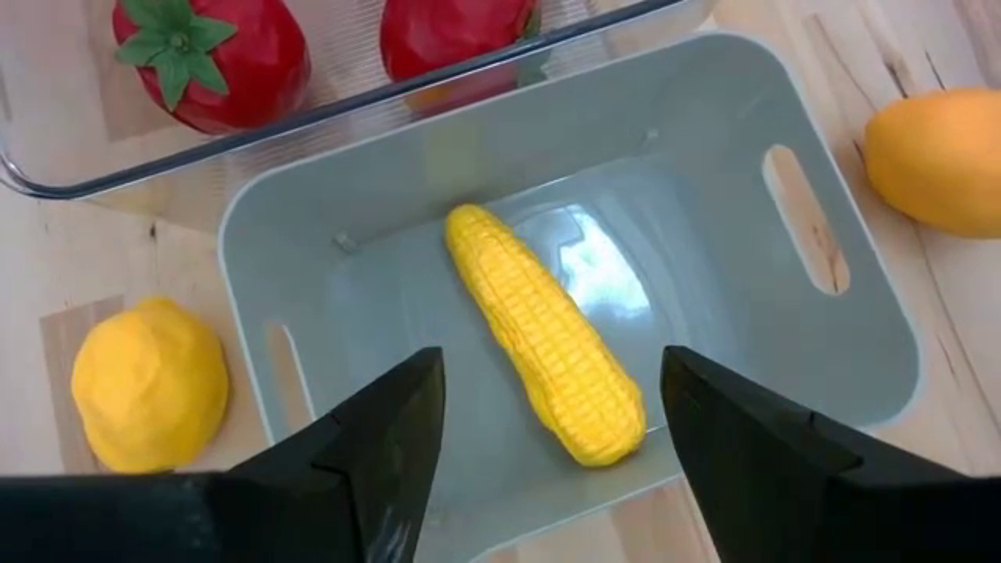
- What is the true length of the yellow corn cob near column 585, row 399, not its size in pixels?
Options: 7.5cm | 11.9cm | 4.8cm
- 11.9cm
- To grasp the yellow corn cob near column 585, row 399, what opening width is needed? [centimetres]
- 3.3cm
